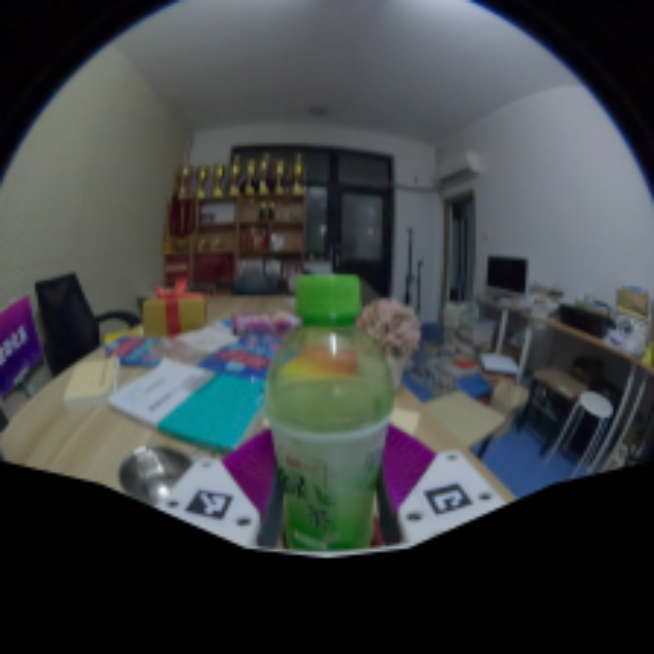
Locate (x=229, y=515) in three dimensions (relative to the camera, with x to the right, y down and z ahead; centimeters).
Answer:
(-3.3, 6.2, 6.1)

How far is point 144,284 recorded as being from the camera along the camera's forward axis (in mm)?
2174

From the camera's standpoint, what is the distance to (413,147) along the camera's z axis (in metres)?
3.003

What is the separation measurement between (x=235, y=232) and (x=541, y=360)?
3.613 m

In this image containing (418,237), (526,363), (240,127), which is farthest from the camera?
(418,237)

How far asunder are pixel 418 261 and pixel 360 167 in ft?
5.213

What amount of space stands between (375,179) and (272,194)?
1.433m

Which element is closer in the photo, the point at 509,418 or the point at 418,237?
the point at 509,418

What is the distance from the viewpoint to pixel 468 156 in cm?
220.4

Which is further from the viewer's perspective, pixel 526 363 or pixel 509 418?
pixel 526 363

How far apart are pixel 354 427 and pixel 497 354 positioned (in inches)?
102.52

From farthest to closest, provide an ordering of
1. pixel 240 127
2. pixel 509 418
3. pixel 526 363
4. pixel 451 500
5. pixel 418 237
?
1. pixel 418 237
2. pixel 240 127
3. pixel 526 363
4. pixel 509 418
5. pixel 451 500

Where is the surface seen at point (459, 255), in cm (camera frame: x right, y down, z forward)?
(187.2, -100.1, 320.3)

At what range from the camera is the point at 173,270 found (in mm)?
2665

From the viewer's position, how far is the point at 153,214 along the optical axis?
209.7cm

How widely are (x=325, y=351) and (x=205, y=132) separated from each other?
12.677 feet

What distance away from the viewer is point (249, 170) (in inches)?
103.67

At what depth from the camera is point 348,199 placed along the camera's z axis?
310.9cm

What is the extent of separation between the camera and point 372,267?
3.393 meters

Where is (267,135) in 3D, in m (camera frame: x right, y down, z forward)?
(-0.811, -2.503, 2.588)

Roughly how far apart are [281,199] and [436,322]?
9.487ft

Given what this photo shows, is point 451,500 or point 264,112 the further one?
point 264,112

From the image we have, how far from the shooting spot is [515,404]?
1.505 meters
